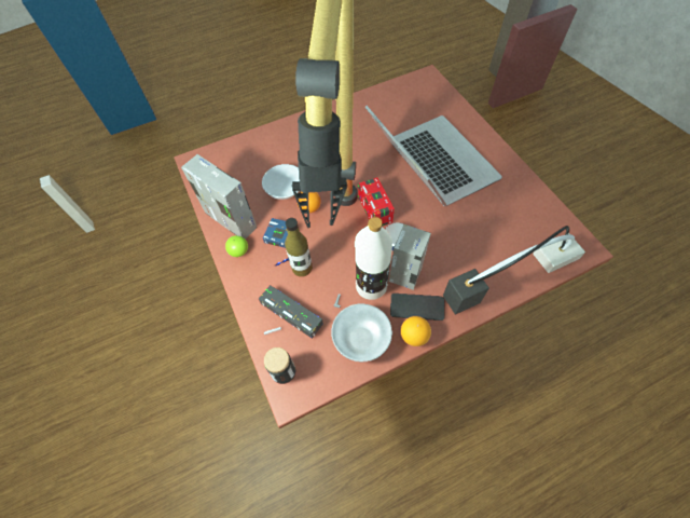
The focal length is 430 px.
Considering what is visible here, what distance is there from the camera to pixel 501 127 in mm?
2615

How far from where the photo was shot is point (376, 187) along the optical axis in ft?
4.252

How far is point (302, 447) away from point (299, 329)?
83.9 centimetres

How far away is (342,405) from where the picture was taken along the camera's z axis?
6.012 ft

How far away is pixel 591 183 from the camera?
7.816 feet

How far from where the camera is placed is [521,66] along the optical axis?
249.3 centimetres

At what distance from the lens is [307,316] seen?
3.719 ft

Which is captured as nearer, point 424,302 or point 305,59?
point 305,59

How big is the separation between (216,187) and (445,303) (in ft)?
2.277

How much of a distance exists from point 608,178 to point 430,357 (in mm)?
1485

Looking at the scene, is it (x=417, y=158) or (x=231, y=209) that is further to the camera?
(x=417, y=158)

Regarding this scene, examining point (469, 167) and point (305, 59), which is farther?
point (469, 167)

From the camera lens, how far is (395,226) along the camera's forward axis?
4.171ft

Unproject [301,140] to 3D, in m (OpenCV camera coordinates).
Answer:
(-0.074, -0.200, 0.727)

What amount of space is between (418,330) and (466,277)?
0.613 feet

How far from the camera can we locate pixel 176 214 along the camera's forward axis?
2362 millimetres

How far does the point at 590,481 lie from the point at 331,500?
3.299ft

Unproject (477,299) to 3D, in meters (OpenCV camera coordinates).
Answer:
(0.348, 0.107, 1.130)

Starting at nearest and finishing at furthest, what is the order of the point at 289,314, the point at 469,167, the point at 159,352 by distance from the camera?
the point at 289,314 < the point at 469,167 < the point at 159,352

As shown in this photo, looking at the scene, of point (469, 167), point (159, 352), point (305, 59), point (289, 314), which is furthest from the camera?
point (159, 352)

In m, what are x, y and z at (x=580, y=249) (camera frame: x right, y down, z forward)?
(0.662, -0.026, 1.205)

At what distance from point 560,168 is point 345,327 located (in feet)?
6.284

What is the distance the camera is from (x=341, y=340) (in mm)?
1122
